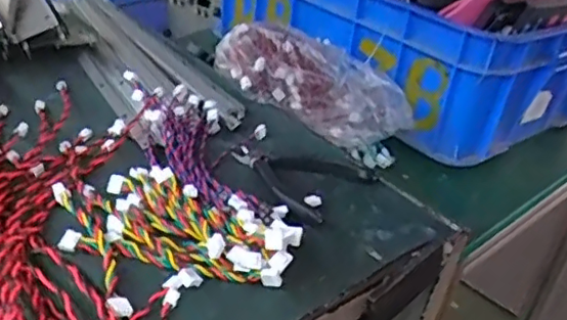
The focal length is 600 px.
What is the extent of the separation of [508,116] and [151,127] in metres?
0.504

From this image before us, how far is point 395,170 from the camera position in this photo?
876 mm

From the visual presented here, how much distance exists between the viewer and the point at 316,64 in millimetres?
827

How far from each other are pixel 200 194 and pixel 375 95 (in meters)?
0.345

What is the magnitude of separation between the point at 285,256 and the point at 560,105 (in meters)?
0.671

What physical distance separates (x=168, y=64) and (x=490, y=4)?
1.471 ft

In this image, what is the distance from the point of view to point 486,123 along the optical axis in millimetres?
845

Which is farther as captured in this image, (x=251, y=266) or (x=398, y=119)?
(x=398, y=119)

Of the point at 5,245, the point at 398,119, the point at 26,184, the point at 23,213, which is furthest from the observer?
the point at 398,119

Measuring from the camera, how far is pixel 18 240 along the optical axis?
49.0cm

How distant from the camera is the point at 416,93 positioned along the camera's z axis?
34.63 inches

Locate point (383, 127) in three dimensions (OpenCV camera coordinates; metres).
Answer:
(0.137, -0.045, 0.827)

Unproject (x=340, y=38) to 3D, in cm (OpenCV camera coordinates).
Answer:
(8.9, -19.1, 94.8)

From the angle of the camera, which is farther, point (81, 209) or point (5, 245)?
point (81, 209)

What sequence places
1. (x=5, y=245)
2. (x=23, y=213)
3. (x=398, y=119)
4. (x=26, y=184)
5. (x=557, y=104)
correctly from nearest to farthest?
(x=5, y=245) → (x=23, y=213) → (x=26, y=184) → (x=398, y=119) → (x=557, y=104)

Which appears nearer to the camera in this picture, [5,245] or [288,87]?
[5,245]

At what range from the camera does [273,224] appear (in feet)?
1.822

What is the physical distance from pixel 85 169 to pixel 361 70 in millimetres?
398

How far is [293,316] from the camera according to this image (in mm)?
490

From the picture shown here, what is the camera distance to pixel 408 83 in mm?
877

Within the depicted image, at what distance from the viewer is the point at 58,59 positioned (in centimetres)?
83.5

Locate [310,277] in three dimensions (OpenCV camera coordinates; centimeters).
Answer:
(2.4, 10.4, 53.5)

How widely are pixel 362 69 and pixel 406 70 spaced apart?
7.5cm
